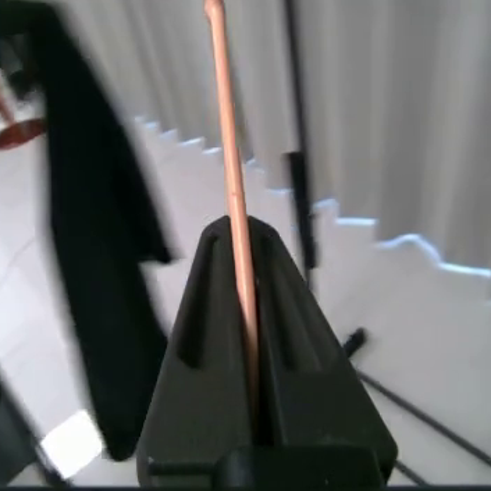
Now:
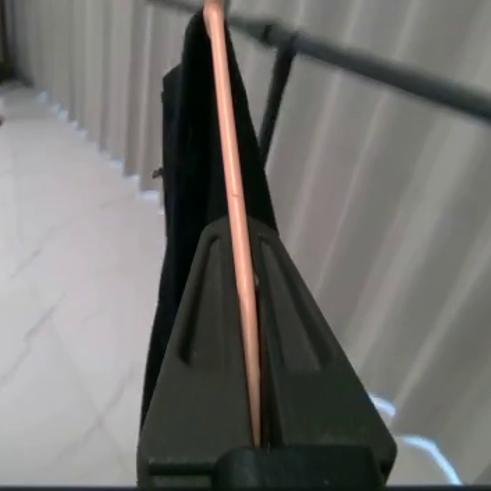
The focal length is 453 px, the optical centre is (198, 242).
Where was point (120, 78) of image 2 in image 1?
[132, 36]
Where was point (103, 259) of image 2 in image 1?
[180, 211]
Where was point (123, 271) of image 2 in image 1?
[202, 216]
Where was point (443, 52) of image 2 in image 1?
out of view
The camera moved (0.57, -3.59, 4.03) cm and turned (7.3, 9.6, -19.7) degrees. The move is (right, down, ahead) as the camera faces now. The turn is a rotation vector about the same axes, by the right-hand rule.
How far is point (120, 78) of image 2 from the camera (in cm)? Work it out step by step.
Match in image 1: (132, 36)
Lens distortion: small
Corrected for the turn = (132, 36) rotated by (-7.3, -9.6, 19.7) degrees = (122, 75)
Disparity in y = 75 - 78 = -3 px, too small to triangulate
Depth ~ 232.7 cm
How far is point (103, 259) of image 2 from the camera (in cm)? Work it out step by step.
Match in image 1: (180, 211)
Lens distortion: small
Corrected for the turn = (180, 211) rotated by (-7.3, -9.6, 19.7) degrees = (106, 250)
Disparity in y = 250 - 259 = -9 px, too small to triangulate
Depth ~ 194.5 cm
